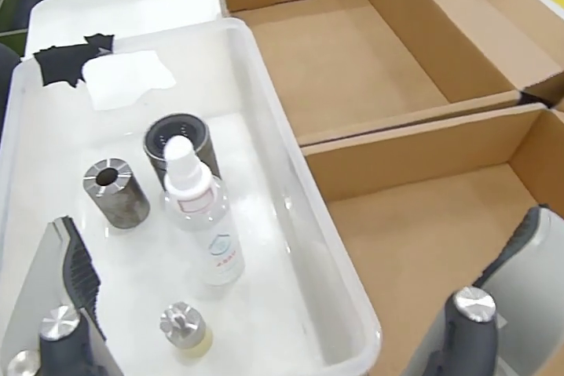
If the image is covered over from the bottom upward, is the bottle @ [207, 223] hidden before the fitting? no
Would turning the camera left reduce the error in centring the fitting? yes
If this photo were rotated 180 degrees, would the fitting end up right of centre? yes
